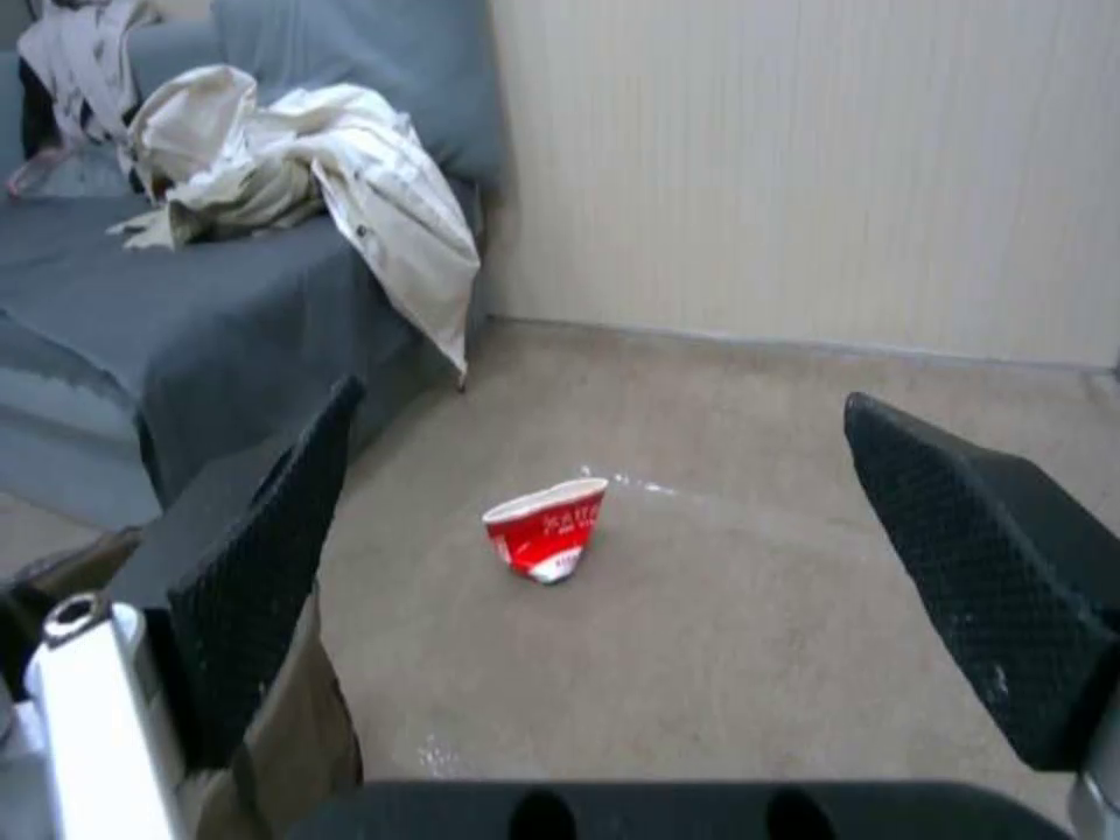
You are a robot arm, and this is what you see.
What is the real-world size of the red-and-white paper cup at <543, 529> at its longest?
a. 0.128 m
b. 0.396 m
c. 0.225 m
a. 0.128 m
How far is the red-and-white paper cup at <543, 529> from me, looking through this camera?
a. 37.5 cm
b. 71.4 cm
b. 71.4 cm
